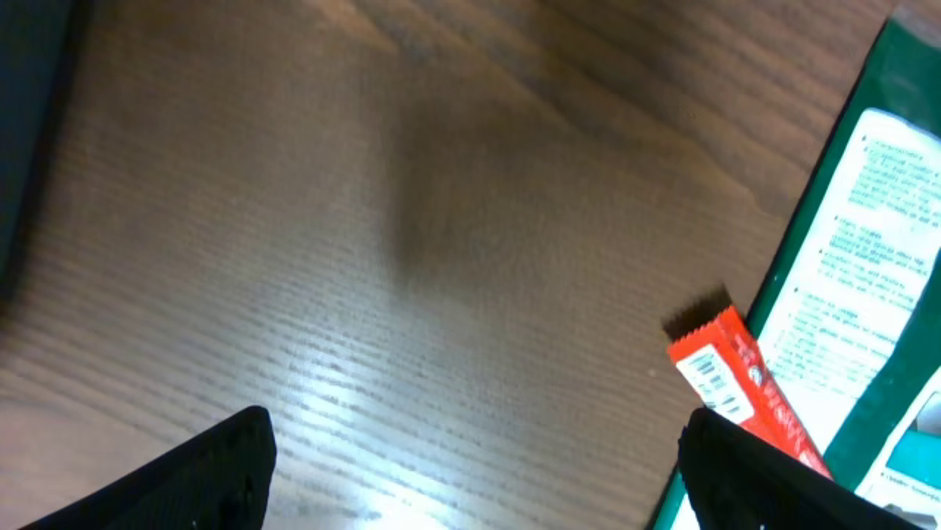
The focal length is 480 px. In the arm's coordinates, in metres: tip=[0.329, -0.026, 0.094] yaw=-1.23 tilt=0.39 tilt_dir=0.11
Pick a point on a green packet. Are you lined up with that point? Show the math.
Green packet: at (844, 317)
Going straight down, the gripper lands at: (449, 328)
Offset right in the picture ≈ 0.161 m
Offset up in the picture ≈ 0.006 m
Picture right, in the arm's axes = (cos(yaw), sin(yaw)) = (cos(-1.23), sin(-1.23)) = (0.334, -0.942)
Picture up, in the arm's axes = (-sin(yaw), cos(yaw)) = (0.942, 0.334)
Move = offset right * picture right + offset up * picture up = 0.161 * (0.334, -0.942) + 0.006 * (0.942, 0.334) = (0.059, -0.150) m
Goal = tip + move = (0.329, -0.026) + (0.059, -0.150) = (0.388, -0.176) m
Distance to move = sqrt(0.059^2 + (-0.150)^2) = 0.161 m
Lined up (within 0.02 m)? 0.161 >= 0.02, so no
